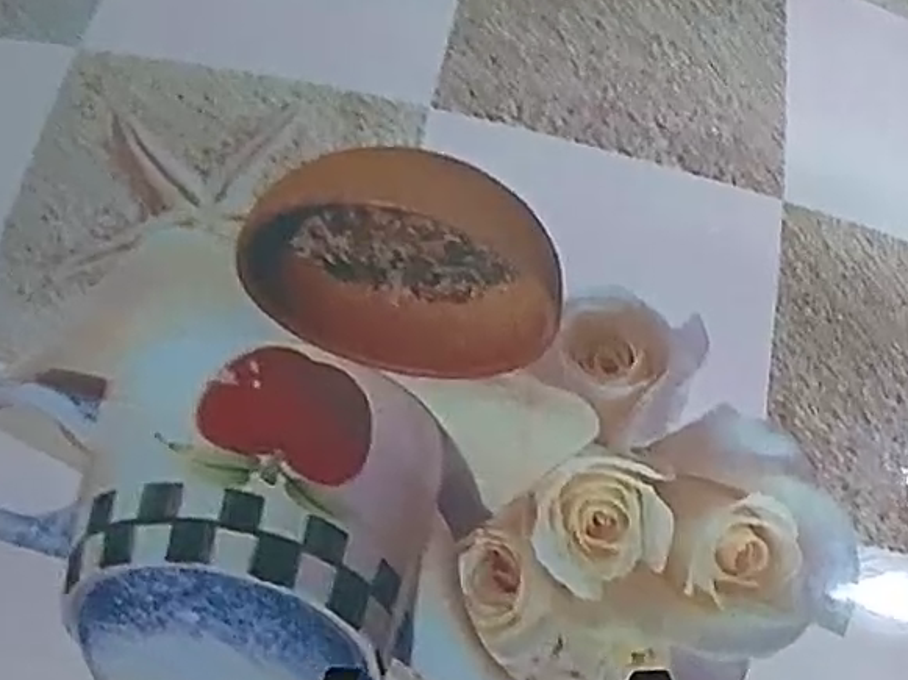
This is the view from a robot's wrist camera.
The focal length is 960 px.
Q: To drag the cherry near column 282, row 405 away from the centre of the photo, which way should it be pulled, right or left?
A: Left.
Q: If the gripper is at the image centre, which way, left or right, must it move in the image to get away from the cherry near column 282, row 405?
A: Right.
